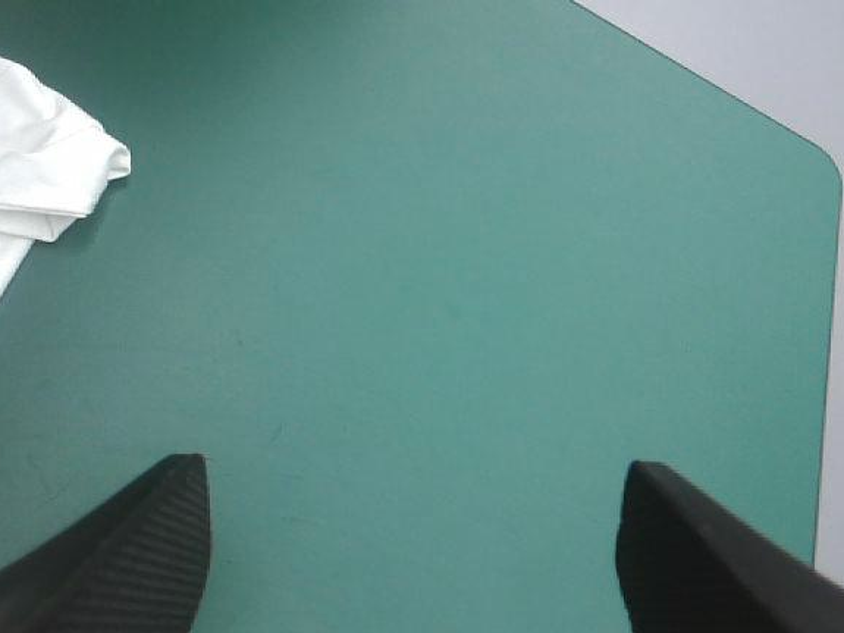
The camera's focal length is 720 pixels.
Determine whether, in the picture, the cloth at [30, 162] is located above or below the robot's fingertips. The cloth at [30, 162] appears above the robot's fingertips in the picture.
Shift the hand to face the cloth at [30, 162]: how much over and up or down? 7.4 in left and 0.7 in up.
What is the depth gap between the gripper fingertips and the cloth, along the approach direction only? Around 10.2 in to go.
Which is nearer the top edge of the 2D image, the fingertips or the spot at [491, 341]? The spot at [491, 341] is nearer the top of the 2D image than the fingertips.
